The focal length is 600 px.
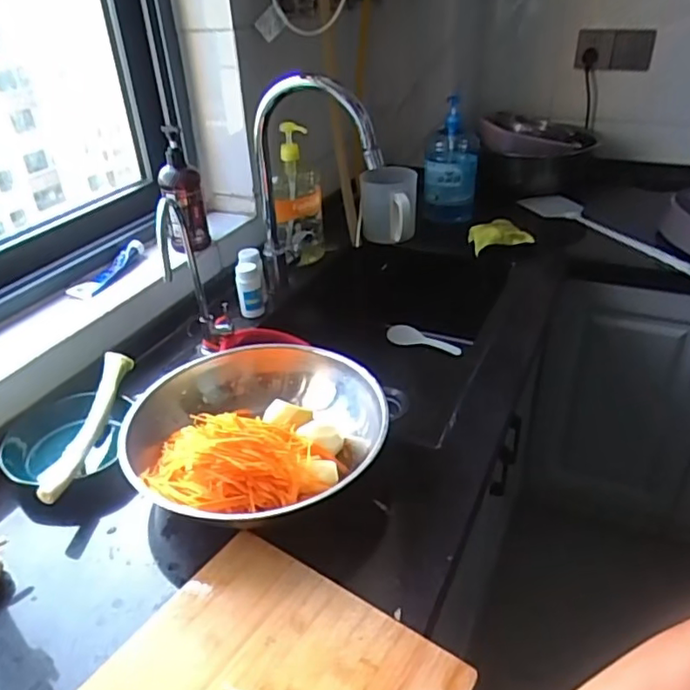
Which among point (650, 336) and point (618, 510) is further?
point (618, 510)

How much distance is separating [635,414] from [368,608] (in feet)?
3.07

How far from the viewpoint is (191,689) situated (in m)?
0.50

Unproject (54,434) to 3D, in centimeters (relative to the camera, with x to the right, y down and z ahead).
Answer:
(-39.5, 12.1, 80.6)

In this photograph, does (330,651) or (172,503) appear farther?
(172,503)

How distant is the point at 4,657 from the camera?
21.56 inches

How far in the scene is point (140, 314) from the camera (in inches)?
38.08

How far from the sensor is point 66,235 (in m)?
1.07

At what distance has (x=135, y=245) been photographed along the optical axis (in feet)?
3.49

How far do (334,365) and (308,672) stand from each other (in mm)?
396

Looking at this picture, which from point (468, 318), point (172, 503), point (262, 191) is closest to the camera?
point (172, 503)

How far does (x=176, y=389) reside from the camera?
79.0cm

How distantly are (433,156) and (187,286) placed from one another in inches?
26.38

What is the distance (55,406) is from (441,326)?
2.695ft

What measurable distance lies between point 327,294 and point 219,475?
0.71 metres

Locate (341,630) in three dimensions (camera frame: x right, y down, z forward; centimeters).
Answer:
(-0.4, 25.5, 53.4)

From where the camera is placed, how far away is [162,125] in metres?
1.03

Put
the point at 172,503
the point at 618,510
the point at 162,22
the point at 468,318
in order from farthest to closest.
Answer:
the point at 618,510 > the point at 468,318 > the point at 162,22 > the point at 172,503

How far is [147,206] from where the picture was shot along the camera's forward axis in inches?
46.85

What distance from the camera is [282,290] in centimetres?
117.3

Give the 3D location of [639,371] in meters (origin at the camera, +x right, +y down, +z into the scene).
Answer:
(0.607, 0.055, 1.251)

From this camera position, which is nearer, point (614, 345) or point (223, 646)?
point (223, 646)

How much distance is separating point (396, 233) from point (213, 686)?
98.8 centimetres
